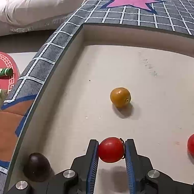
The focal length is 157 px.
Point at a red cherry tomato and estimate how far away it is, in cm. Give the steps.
Location: (111, 150)
Edges: (111, 136), (111, 163)
Span in pixels = 163 - 136 = 27 px
Actual span ≈ 2.0 cm
Depth = focal length * actual span / span in pixels = 157 * 2.0 / 27 = 11.6 cm
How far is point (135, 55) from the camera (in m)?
0.23
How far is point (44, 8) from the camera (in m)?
0.88
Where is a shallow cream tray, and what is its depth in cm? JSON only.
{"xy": [148, 72], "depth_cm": 20.9}
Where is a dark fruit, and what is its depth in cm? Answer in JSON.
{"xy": [36, 167], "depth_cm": 11.6}
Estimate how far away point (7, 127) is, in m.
0.16
